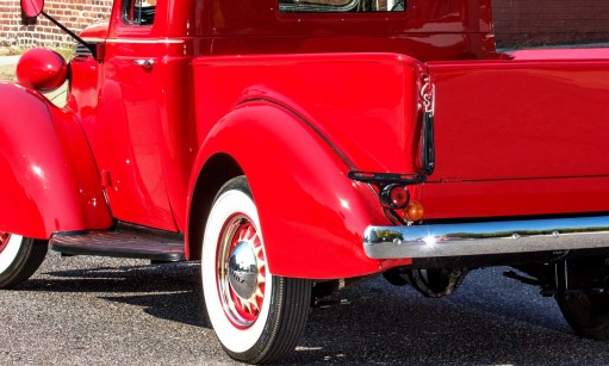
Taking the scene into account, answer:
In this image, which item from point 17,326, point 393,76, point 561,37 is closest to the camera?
point 393,76

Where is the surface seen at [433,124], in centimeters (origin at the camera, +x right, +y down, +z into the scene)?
(44, -20, 535)

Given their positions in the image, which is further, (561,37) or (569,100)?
(561,37)

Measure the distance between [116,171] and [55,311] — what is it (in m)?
0.68

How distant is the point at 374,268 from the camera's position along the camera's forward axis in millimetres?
5407

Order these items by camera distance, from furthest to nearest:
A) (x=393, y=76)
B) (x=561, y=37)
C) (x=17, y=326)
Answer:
(x=561, y=37), (x=17, y=326), (x=393, y=76)

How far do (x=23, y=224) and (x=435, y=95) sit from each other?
250cm

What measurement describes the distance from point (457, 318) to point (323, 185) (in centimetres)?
165

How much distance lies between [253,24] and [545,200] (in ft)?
5.82

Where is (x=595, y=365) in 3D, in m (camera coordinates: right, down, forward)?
(1.12, 0.71, 6.05)

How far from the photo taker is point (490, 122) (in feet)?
17.8

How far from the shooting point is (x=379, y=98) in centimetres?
540

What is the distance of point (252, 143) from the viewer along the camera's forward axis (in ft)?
19.1

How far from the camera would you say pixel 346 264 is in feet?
18.0

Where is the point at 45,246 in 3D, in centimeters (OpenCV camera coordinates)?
(-121, 29, 736)

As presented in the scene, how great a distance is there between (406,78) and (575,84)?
2.12 feet

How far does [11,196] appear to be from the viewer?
23.3 feet

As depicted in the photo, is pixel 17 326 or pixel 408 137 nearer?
pixel 408 137

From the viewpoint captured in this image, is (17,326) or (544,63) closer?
(544,63)

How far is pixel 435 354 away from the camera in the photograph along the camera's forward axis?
20.4ft

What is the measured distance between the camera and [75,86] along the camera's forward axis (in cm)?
743

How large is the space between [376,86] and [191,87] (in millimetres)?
1334

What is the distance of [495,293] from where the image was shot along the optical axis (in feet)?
24.6
